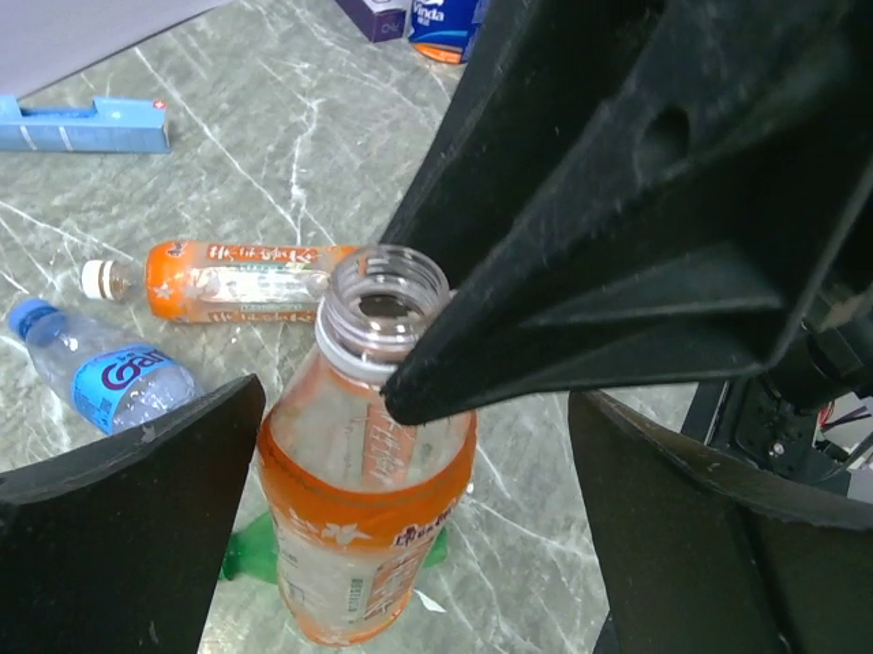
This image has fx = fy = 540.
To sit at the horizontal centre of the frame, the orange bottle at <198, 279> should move right.
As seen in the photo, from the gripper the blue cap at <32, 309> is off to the left.
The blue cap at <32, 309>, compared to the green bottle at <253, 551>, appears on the left side in the image.
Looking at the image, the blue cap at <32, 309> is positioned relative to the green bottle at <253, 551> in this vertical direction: up.
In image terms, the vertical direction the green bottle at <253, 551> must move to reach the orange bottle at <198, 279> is up.
